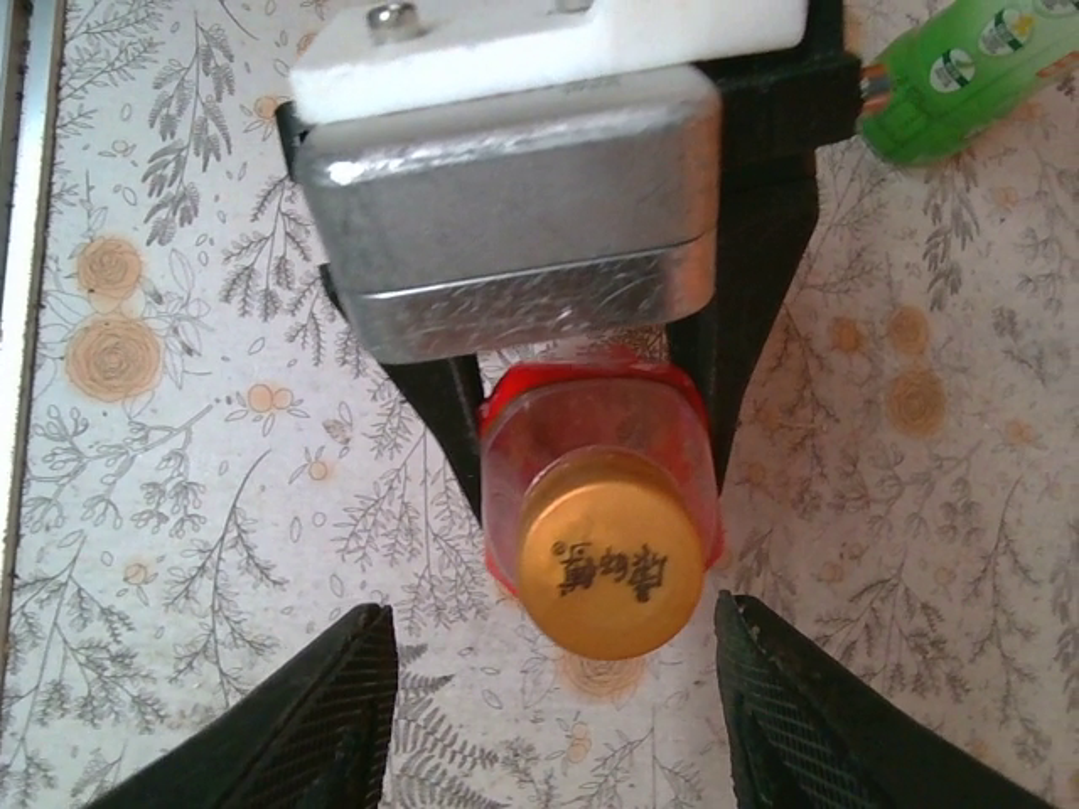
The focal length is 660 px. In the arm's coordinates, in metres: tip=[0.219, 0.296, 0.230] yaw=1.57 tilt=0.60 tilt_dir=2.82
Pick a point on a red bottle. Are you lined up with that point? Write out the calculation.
Red bottle: at (590, 422)
Going straight down, the gripper lands at: (555, 630)
Gap right in the picture ≈ 0.017 m
Gap up in the picture ≈ 0.033 m
Picture right, in the arm's axes = (cos(yaw), sin(yaw)) = (cos(1.57), sin(1.57)) = (0.001, 1.000)
Picture up, in the arm's axes = (-sin(yaw), cos(yaw)) = (-1.000, 0.001)
Move = gap right × picture right + gap up × picture up = 0.017 × (0.001, 1.000) + 0.033 × (-1.000, 0.001) = (-0.033, 0.017) m
New position = tip + move = (0.219, 0.296) + (-0.033, 0.017) = (0.186, 0.313) m
Distance to move = √((-0.033)² + 0.017²) = 0.037 m
Lined up (within 0.02 m)? 0.037 ≥ 0.02, so no
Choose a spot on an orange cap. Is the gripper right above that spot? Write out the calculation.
Orange cap: at (607, 565)
Going straight down, the gripper lands at: (555, 630)
Gap right in the picture ≈ 0.007 m
Gap up in the picture ≈ 0.009 m
Picture right, in the arm's axes = (cos(yaw), sin(yaw)) = (cos(1.57), sin(1.57)) = (0.001, 1.000)
Picture up, in the arm's axes = (-sin(yaw), cos(yaw)) = (-1.000, 0.001)
Move = gap right × picture right + gap up × picture up = 0.007 × (0.001, 1.000) + 0.009 × (-1.000, 0.001) = (-0.009, 0.007) m
New position = tip + move = (0.219, 0.296) + (-0.009, 0.007) = (0.210, 0.303) m
Distance to move = √((-0.009)² + 0.007²) = 0.011 m
Lined up (within 0.02 m)? 0.011 < 0.02, so yes
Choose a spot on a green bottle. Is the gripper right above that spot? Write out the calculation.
Green bottle: at (953, 76)
Going straight down, the gripper lands at: (555, 630)
Gap right in the picture ≈ 0.228 m
Gap up in the picture ≈ 0.204 m
Picture right, in the arm's axes = (cos(yaw), sin(yaw)) = (cos(1.57), sin(1.57)) = (0.001, 1.000)
Picture up, in the arm's axes = (-sin(yaw), cos(yaw)) = (-1.000, 0.001)
Move = gap right × picture right + gap up × picture up = 0.228 × (0.001, 1.000) + 0.204 × (-1.000, 0.001) = (-0.204, 0.228) m
New position = tip + move = (0.219, 0.296) + (-0.204, 0.228) = (0.015, 0.524) m
Distance to move = √((-0.204)² + 0.228²) = 0.306 m
Lined up (within 0.02 m)? 0.306 ≥ 0.02, so no
